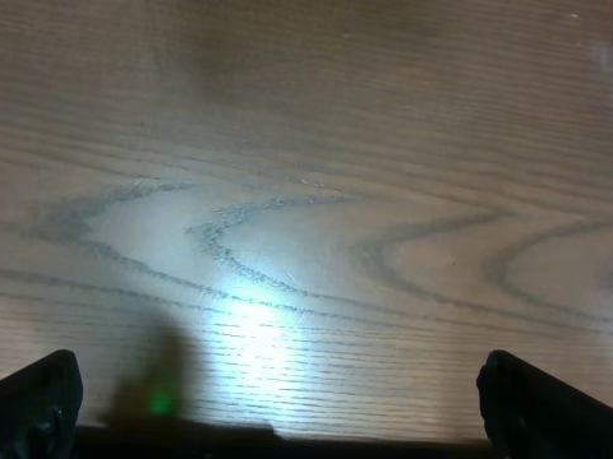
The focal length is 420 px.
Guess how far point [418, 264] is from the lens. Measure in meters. 0.302 meters
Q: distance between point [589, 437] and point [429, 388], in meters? 0.294 meters
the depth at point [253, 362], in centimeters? 30.2 centimeters
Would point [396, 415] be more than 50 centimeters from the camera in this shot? no
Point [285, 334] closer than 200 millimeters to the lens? no
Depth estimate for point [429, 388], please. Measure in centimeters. 33.6 centimeters
